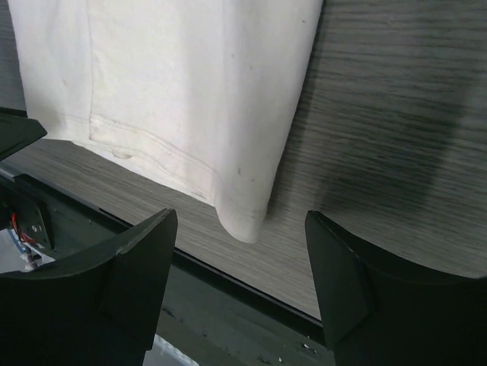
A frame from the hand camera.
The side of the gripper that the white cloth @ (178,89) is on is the left.
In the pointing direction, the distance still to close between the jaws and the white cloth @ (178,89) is 7.0 centimetres.
